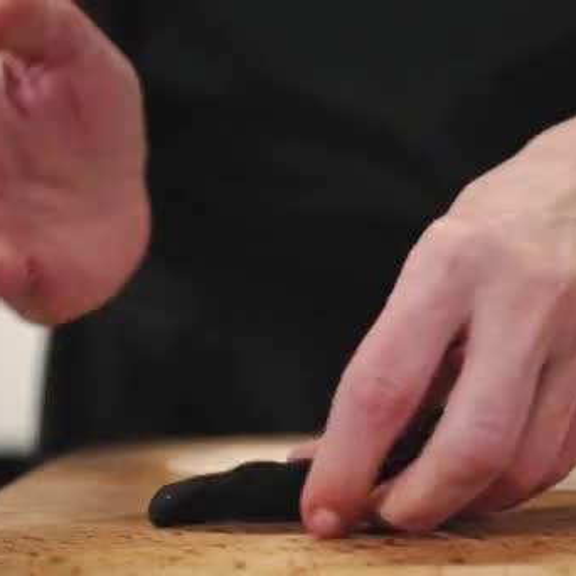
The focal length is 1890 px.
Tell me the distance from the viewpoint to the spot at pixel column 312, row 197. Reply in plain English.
The spot at pixel column 312, row 197 is at a depth of 859 millimetres.

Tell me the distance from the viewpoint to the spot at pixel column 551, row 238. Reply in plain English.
The spot at pixel column 551, row 238 is at a depth of 597 millimetres.

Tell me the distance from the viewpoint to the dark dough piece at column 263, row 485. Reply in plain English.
The dark dough piece at column 263, row 485 is at a depth of 608 millimetres.

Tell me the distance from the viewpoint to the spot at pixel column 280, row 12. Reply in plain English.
The spot at pixel column 280, row 12 is at a depth of 882 millimetres.

